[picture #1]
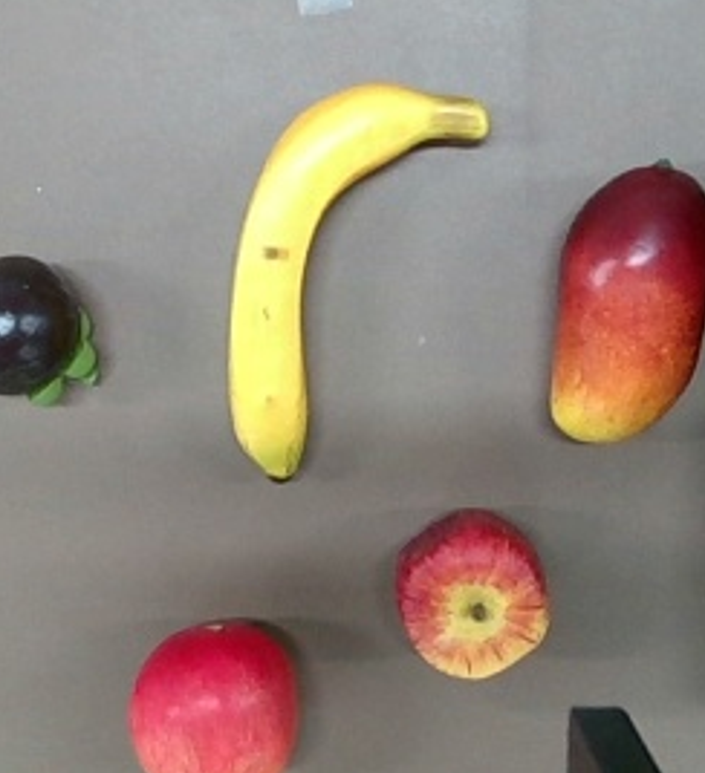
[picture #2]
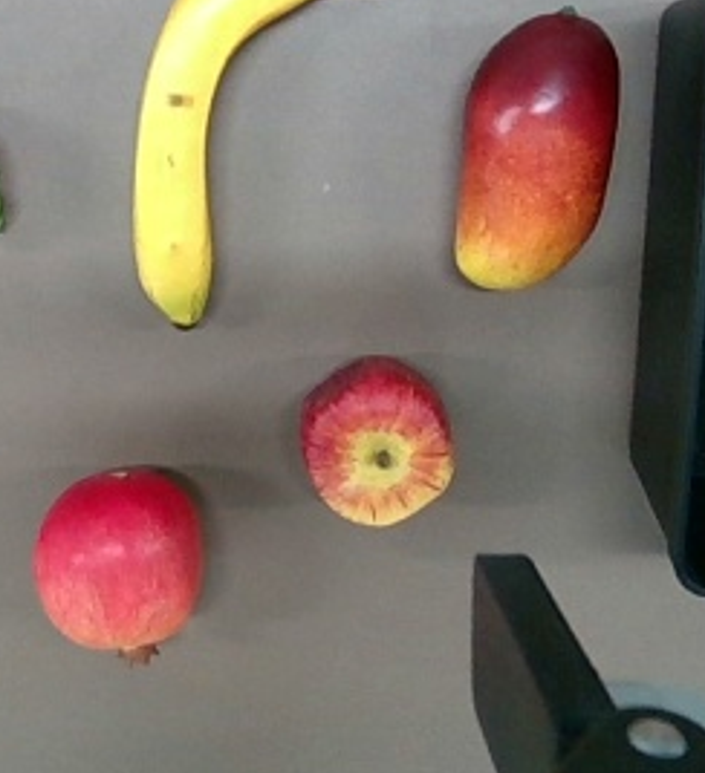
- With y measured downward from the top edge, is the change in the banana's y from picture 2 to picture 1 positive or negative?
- positive
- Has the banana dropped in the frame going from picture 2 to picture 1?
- yes
